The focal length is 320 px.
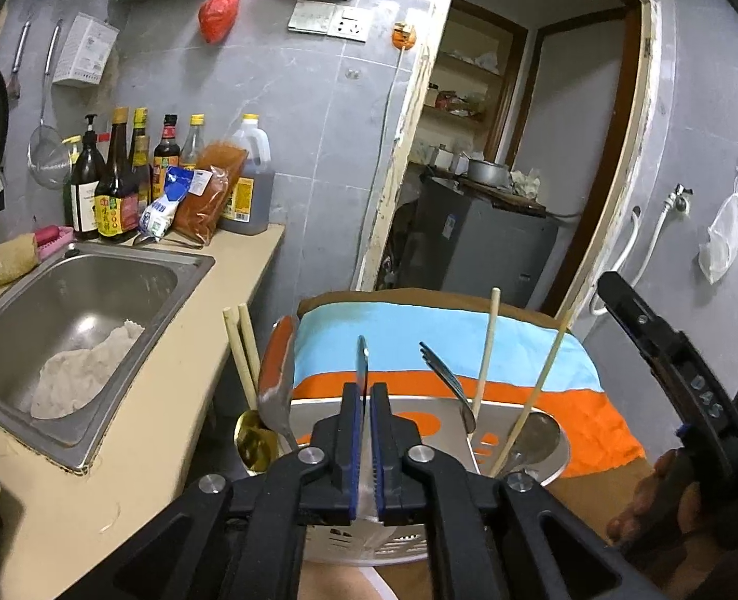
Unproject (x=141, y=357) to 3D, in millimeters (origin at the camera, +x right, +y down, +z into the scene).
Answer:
(-246, 61, 278)

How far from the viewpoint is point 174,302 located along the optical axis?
1.237 ft

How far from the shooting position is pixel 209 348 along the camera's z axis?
33.1 cm

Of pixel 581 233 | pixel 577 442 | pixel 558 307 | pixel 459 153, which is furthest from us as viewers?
pixel 459 153

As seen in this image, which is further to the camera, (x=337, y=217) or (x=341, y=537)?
(x=337, y=217)

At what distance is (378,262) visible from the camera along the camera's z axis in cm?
81.4

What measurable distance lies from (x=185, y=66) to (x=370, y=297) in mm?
680

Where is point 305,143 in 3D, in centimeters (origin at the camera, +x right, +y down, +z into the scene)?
(-13.8, -34.5, 63.5)

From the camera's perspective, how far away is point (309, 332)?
16.23 inches

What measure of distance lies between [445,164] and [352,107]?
4.555 feet

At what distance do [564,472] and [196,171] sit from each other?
0.790 m

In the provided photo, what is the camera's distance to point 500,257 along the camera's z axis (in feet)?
4.030

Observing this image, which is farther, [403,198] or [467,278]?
[403,198]

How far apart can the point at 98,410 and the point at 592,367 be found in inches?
29.06

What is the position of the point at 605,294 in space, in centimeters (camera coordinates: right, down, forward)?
(14.0, -0.5, 15.2)

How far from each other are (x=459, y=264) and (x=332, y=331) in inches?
36.36

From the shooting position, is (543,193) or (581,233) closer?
(581,233)

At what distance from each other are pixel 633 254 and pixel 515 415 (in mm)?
1011

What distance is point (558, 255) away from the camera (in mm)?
1221

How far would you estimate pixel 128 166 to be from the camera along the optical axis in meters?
0.444

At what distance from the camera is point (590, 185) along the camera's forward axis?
3.385 feet

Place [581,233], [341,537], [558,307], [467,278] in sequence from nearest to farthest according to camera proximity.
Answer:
[341,537]
[581,233]
[558,307]
[467,278]

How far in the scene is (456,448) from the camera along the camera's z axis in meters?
0.180
